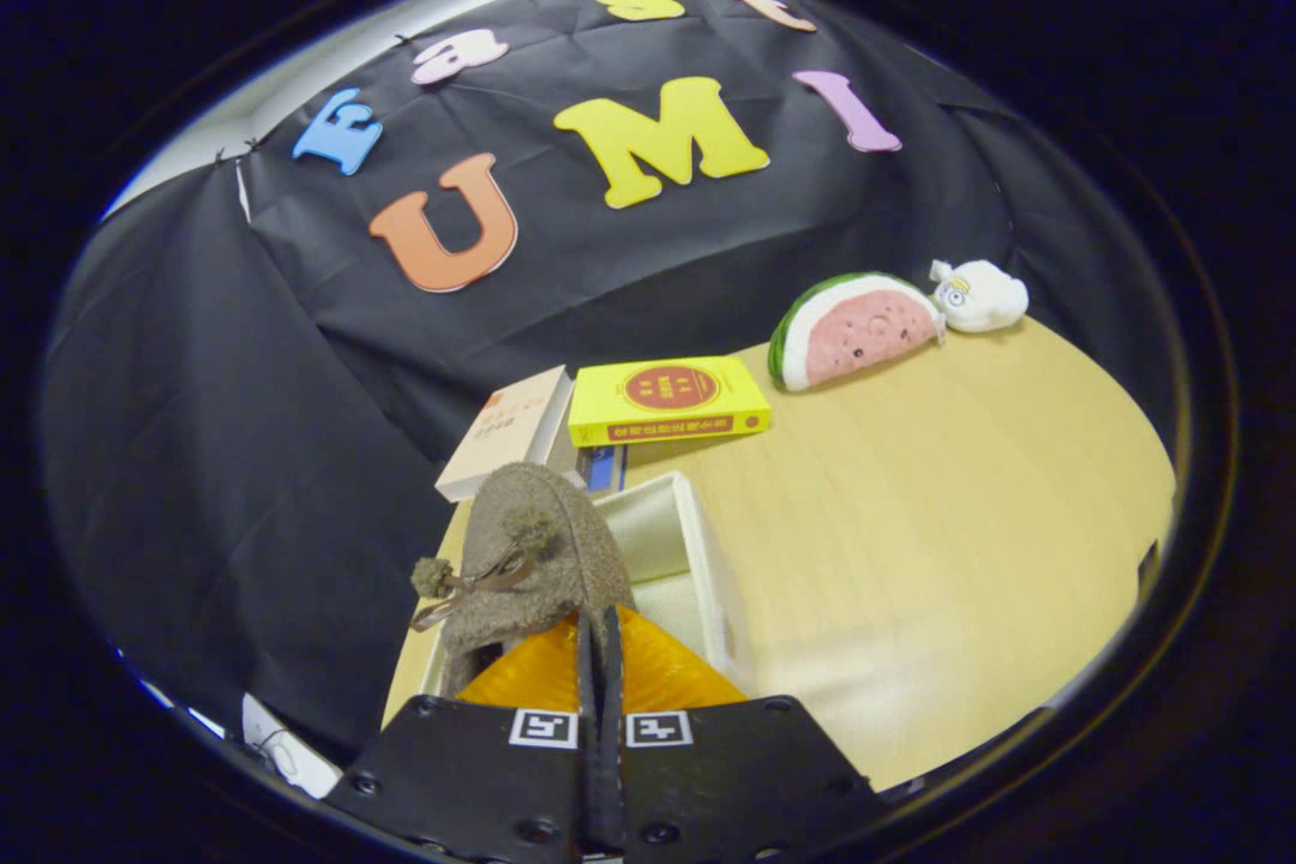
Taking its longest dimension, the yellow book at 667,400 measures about 263 millimeters.
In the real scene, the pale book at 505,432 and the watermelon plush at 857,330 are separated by 554 millimeters, point to point.
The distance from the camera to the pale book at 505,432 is 586 millimeters.
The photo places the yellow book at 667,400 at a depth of 516 millimeters.
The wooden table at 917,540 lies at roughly 266 millimeters from the camera.
